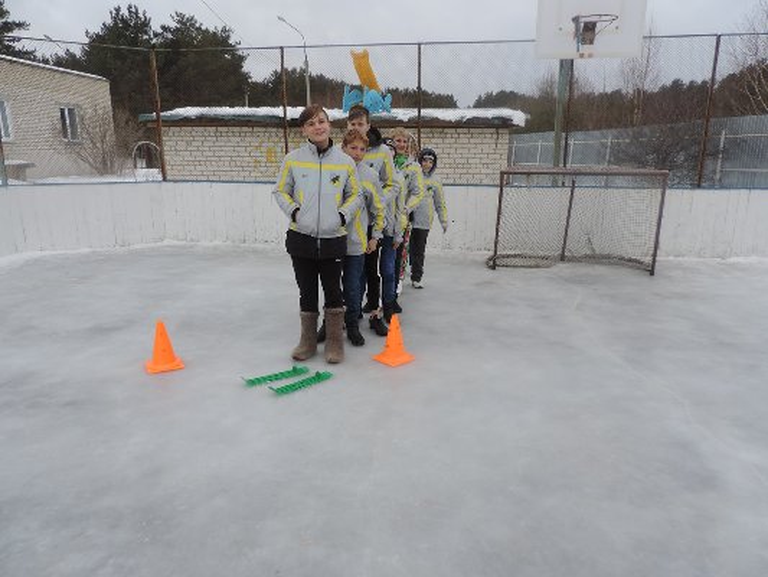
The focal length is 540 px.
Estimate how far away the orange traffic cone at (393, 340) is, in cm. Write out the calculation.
Endpoints: (397, 315), (377, 361)
Real size ≈ 33.7 cm
Size in pixels = √((397 − 377)² + (361 − 315)²) = 50 px
Depth = focal length × real size ÷ size in pixels = 540 × 33.7 ÷ 50 = 364.0 cm
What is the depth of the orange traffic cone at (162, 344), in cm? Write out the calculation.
Endpoints: (160, 320), (160, 373)
Real size ≈ 33.9 cm
Size in pixels = 373 − 320 = 53 px
Depth = focal length × real size ÷ size in pixels = 540 × 33.9 ÷ 53 = 345.4 cm
